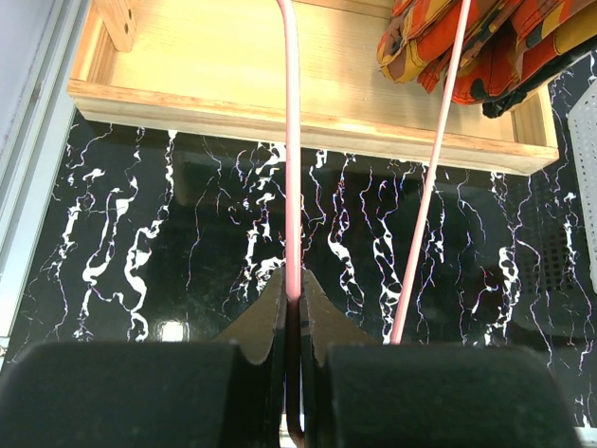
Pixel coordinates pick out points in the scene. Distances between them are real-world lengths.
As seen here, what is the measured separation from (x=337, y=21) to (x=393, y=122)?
0.169 meters

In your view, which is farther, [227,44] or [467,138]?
[227,44]

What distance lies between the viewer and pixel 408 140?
43.3 centimetres

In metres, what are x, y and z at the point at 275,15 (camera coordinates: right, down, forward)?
(-0.031, -0.281, 0.498)

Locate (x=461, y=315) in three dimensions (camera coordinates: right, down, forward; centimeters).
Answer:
(19.1, 10.7, 42.7)

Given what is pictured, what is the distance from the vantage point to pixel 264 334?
8.3 centimetres

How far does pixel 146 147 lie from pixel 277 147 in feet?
0.495

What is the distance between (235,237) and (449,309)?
261 millimetres

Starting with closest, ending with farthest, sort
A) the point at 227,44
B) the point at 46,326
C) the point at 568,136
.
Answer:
the point at 46,326 < the point at 227,44 < the point at 568,136

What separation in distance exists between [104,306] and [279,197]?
0.215 m

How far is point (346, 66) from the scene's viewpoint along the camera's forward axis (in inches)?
19.46

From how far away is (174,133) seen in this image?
0.435 metres

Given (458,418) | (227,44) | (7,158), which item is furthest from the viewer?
(227,44)

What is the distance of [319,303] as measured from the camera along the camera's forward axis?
103 millimetres

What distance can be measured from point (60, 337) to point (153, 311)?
0.089 metres

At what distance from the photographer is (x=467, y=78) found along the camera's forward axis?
1.182 ft

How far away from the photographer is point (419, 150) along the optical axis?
45.3 cm

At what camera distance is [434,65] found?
379mm

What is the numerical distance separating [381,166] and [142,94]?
0.939 feet

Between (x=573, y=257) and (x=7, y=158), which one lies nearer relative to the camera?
(x=7, y=158)

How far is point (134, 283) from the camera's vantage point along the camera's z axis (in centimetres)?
38.1

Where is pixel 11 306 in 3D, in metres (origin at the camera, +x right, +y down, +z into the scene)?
(-0.281, 0.080, 0.359)
